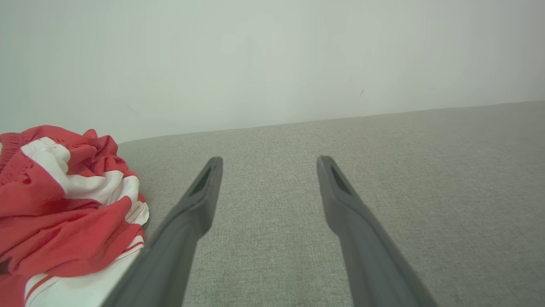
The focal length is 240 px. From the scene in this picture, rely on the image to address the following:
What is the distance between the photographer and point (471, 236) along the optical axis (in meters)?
0.202

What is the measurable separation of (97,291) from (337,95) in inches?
22.69

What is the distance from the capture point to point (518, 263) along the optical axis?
18.0cm

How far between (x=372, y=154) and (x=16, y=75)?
81.4 centimetres

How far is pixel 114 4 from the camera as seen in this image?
478 millimetres

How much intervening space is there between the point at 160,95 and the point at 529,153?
2.241 feet

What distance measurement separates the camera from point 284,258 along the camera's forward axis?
0.202 m

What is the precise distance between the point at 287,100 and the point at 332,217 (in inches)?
20.90

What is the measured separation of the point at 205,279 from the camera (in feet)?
0.632

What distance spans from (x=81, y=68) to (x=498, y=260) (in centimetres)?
78.1

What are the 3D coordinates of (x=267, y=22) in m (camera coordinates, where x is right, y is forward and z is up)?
(-0.010, 0.510, 0.285)

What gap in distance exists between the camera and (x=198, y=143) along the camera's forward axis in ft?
1.332

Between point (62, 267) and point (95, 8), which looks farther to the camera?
point (95, 8)

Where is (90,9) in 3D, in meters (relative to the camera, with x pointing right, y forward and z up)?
(-0.390, 0.480, 0.309)

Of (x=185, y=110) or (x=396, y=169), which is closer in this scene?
(x=396, y=169)

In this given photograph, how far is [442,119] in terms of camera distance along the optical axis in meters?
0.400

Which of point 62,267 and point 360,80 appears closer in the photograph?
point 62,267

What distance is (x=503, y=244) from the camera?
19.4cm

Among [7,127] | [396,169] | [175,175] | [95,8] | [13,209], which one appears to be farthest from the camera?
[7,127]

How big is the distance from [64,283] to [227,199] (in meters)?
0.155

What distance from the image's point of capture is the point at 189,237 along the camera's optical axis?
7.3cm

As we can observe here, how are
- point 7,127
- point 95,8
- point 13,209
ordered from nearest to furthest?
1. point 13,209
2. point 95,8
3. point 7,127

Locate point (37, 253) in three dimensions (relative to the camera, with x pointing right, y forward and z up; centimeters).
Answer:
(-18.2, 16.7, -7.8)
